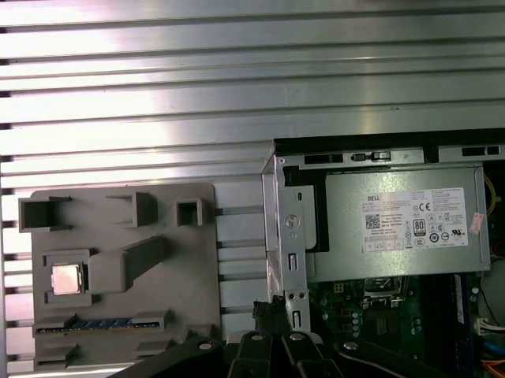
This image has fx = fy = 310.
Prompt: Locate any cpu and estimate the distance from the camera (mm).
Response: column 68, row 279, 354 millimeters

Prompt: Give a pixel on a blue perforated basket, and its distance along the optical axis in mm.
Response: not found

